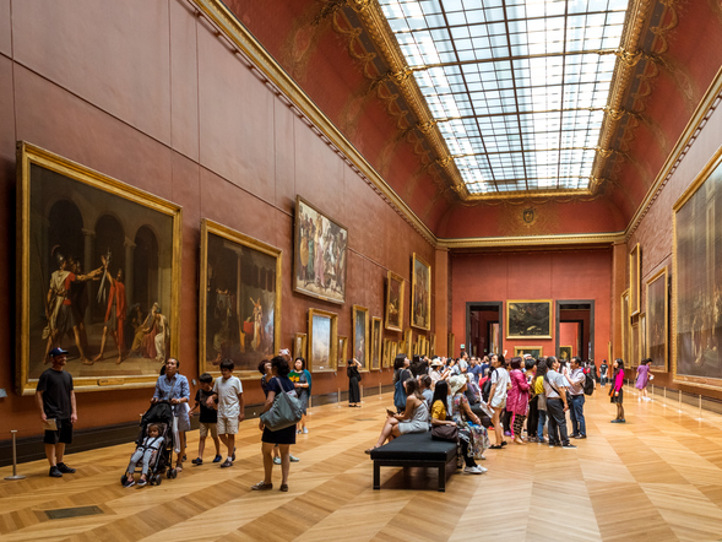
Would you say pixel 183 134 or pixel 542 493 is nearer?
pixel 542 493

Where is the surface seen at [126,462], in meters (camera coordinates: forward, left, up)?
(9.93, 3.31, -2.72)

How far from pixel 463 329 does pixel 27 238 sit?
35.0m

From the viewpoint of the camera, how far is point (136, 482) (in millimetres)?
8462

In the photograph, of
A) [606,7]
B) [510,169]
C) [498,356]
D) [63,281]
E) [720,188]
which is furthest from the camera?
[510,169]

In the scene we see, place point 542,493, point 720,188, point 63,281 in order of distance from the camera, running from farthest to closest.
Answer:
point 720,188
point 63,281
point 542,493

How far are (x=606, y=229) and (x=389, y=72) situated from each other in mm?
21314

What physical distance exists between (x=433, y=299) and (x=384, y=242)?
11932mm

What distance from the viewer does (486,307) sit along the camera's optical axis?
140ft

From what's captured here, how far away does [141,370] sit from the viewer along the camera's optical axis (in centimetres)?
1197

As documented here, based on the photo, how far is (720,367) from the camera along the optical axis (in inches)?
608

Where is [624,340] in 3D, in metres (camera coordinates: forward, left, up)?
(36.76, -14.44, -3.80)

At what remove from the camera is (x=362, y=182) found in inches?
1023

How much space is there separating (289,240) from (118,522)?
497 inches

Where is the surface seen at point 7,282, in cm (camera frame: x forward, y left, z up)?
(929, 465, -15)

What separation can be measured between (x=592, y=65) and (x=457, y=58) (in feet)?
15.0

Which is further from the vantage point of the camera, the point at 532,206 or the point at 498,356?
the point at 532,206

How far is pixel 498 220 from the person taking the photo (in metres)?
40.7

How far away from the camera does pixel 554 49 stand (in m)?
21.4

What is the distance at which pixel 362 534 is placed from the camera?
616 centimetres

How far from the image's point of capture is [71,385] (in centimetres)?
929

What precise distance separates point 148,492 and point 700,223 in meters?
15.5

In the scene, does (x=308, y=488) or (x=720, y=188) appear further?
(x=720, y=188)
